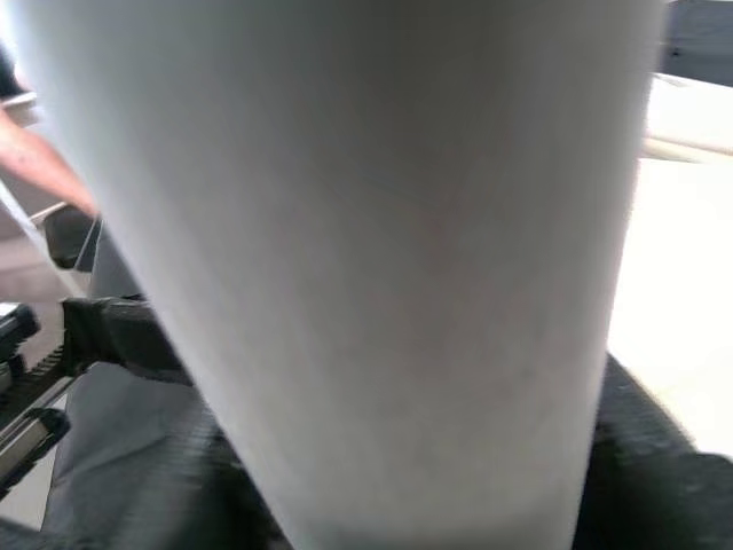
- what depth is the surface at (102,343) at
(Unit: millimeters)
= 153
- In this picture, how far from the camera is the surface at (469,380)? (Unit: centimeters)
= 5.0
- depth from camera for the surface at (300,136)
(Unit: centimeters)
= 3.9
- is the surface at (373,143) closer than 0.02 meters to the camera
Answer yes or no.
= no
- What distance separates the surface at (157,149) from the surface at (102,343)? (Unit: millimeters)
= 136
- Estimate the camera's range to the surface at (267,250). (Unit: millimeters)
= 44
